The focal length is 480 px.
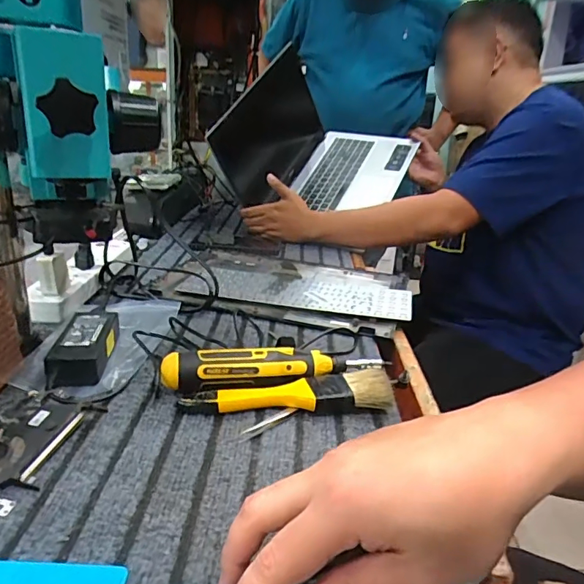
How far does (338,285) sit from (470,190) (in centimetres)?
35.7

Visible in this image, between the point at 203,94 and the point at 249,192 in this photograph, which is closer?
the point at 249,192

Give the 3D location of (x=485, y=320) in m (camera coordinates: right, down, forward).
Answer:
(0.412, 0.060, 1.029)

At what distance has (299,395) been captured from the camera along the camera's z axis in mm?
433

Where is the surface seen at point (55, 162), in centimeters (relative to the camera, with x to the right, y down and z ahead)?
(-17.4, -9.5, 35.7)

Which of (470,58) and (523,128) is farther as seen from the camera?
(470,58)

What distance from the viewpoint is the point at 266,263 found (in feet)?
2.715

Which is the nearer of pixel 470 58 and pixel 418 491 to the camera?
pixel 418 491

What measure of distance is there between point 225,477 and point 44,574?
4.98 inches

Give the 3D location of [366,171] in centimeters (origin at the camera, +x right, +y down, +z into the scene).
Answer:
(16.3, -26.4, 106.0)

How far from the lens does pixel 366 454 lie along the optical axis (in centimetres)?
24.5

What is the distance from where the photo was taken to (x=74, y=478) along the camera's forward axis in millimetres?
351

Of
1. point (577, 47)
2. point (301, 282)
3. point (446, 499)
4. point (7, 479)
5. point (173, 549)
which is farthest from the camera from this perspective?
point (577, 47)

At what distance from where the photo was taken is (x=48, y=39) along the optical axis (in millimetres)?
333

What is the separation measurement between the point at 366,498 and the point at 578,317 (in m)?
0.986

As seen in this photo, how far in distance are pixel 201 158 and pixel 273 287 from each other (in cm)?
73.5

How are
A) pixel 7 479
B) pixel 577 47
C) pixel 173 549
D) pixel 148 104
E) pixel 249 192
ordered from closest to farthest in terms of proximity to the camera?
pixel 173 549 < pixel 7 479 < pixel 148 104 < pixel 249 192 < pixel 577 47

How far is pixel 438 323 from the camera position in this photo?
1103 millimetres

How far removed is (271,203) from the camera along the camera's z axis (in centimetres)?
98.0

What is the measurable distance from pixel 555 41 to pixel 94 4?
7.471ft

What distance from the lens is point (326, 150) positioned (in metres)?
1.190

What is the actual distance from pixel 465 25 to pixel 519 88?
19.1cm

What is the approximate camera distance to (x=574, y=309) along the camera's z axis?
3.357 ft
